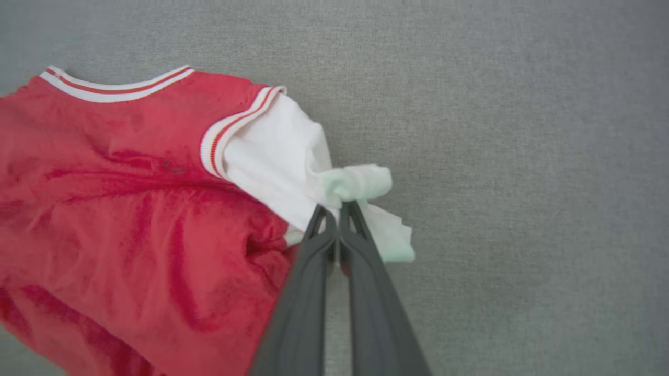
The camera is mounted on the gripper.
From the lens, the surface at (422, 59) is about 8 inches away.
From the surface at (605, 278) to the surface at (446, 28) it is 8 inches.
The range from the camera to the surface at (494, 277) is 7 inches.
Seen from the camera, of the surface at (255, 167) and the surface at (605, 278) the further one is the surface at (605, 278).
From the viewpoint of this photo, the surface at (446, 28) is 8 inches away.
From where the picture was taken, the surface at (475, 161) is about 7 inches away.
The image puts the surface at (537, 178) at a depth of 7 inches.
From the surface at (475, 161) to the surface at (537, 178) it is 2 inches.
